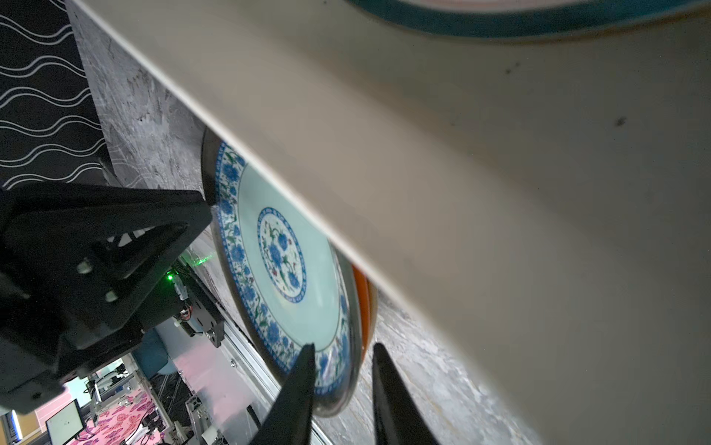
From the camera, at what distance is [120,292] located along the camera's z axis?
0.14m

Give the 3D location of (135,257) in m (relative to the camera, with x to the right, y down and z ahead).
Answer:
(-0.127, 0.024, 0.152)

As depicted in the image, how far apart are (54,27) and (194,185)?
36.3cm

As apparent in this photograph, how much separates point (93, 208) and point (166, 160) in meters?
0.17

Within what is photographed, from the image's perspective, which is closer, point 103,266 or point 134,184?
point 103,266

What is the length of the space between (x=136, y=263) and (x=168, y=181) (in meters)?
0.17

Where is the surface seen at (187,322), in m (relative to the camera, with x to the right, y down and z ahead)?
(-0.267, 0.169, 0.426)

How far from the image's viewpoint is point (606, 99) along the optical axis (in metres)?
0.07

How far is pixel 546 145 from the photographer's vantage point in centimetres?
7.6

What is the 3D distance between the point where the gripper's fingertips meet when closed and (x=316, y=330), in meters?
0.04

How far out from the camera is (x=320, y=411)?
0.398ft

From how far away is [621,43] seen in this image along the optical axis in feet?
0.20

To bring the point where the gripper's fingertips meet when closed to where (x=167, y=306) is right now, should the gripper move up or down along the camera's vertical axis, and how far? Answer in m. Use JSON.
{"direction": "down", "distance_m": 0.065}

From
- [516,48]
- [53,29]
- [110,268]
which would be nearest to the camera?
[516,48]

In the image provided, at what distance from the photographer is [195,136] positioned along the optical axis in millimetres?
213

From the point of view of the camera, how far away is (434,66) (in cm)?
8.7

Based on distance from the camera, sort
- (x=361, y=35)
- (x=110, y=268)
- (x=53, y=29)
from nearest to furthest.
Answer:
1. (x=361, y=35)
2. (x=110, y=268)
3. (x=53, y=29)

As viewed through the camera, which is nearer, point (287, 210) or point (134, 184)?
point (287, 210)

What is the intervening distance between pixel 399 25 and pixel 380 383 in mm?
112

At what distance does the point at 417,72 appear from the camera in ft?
0.30

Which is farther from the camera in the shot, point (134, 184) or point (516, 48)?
point (134, 184)

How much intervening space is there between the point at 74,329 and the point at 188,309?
0.846 feet

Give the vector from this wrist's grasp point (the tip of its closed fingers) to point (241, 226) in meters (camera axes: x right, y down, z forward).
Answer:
(-0.070, -0.044, 0.078)

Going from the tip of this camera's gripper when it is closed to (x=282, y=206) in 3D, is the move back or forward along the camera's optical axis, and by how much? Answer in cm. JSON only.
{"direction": "forward", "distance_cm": 3.8}

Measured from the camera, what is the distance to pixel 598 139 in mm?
68

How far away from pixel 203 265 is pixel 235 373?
165 mm

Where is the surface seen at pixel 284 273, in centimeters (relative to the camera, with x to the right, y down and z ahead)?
(-3.5, 3.2, 15.0)
